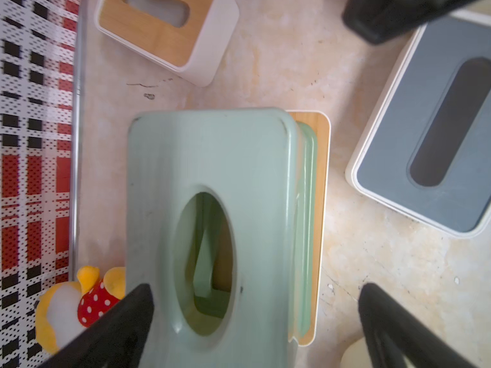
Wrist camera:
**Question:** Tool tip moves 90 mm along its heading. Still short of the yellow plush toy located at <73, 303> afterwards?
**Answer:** Yes

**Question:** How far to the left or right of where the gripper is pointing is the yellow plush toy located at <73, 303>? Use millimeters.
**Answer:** Should be 282 mm to the left.

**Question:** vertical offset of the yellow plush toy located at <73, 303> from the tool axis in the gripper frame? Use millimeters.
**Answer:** It's 230 mm down.

